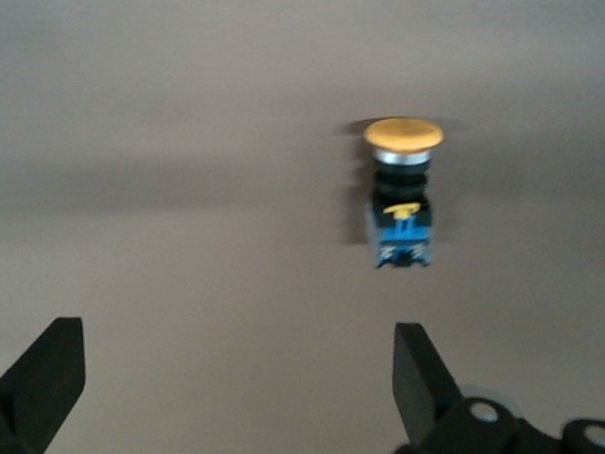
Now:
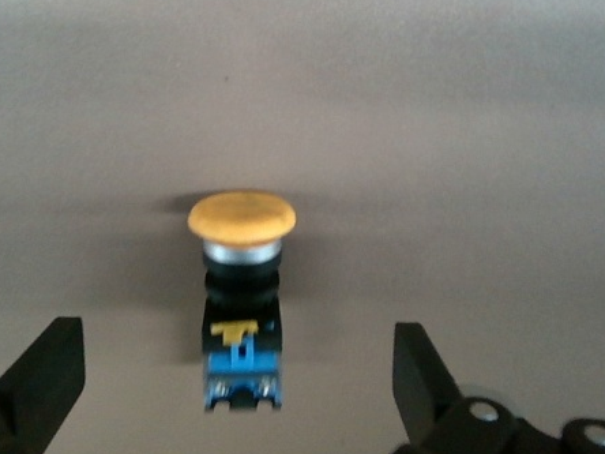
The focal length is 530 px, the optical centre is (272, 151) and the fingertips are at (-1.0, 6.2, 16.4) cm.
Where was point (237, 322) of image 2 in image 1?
[404, 204]
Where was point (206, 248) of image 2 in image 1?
[377, 155]
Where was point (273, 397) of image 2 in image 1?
[423, 260]
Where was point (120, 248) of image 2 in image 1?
[310, 158]
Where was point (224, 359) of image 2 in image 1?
[389, 231]
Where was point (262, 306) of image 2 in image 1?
[417, 195]
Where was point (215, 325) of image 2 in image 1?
[389, 206]
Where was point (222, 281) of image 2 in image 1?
[391, 177]
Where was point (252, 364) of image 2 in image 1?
[410, 235]
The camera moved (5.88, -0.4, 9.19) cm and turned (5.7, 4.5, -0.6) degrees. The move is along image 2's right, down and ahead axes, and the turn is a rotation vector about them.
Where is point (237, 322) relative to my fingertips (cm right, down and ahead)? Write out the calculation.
In image 1: (404, 204)
Lens distortion: small
Corrected for the turn = (404, 204) rotated by (-5.7, -4.5, 0.6) degrees = (361, 258)
Parallax in x = 361 - 237 = 124 px
Pixels from centre = 361 - 272 = 89 px
Depth = (focal length * move right - pixels from centre * move ahead) / parallax = (530 * 5.88 - 89 * 9.19) / 124 = (3116.4 - 817.91) / 124 = 2298.49 / 124 = 18.5 cm
Right of the camera = (x - centre x) * depth / focal length = (237 - 272) * 18.5 / 530 = -1.2 cm
Down from the camera = (y - centre y) * depth / focal length = (322 - 151) * 18.5 / 530 = 6.0 cm
Offset = (right, down, depth) - fingertips = (-1.2, 6.0, 18.5) - (-1.0, 6.2, 16.4) = (-0.2, -0.2, 2.1) cm
Between the fingers? no
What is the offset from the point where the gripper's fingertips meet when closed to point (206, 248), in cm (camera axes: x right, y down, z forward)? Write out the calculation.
In image 1: (377, 155)
Lens distortion: small
Corrected for the turn = (377, 155) rotated by (-5.7, -4.5, 0.6) degrees = (334, 208)
Parallax in x = 334 - 206 = 128 px
Pixels from centre = 334 - 272 = 62 px
Depth = (focal length * move right - pixels from centre * move ahead) / parallax = (530 * 5.88 - 62 * 9.19) / 128 = (3116.4 - 569.78) / 128 = 2546.62 / 128 = 19.9 cm
Right of the camera = (x - centre x) * depth / focal length = (206 - 272) * 19.9 / 530 = -2.5 cm
Down from the camera = (y - centre y) * depth / focal length = (248 - 151) * 19.9 / 530 = 3.6 cm
Offset = (right, down, depth) - fingertips = (-2.5, 3.6, 19.9) - (-1.0, 6.2, 16.4) = (-1.5, -2.6, 3.5) cm
Between the fingers? no
